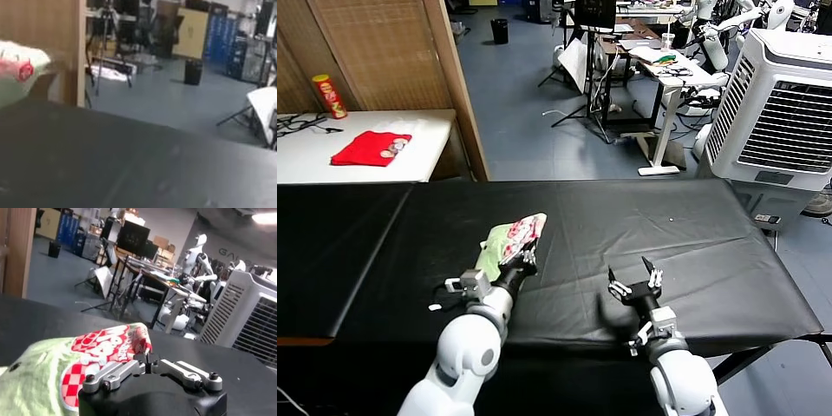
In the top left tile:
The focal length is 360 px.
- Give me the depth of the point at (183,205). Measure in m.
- 0.394 metres
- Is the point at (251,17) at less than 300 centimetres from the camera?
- No
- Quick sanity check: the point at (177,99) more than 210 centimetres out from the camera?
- Yes
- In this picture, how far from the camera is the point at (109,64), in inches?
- 208.4 inches
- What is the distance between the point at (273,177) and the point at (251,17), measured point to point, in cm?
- 711.6 centimetres
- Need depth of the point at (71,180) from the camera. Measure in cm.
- 43.1 centimetres
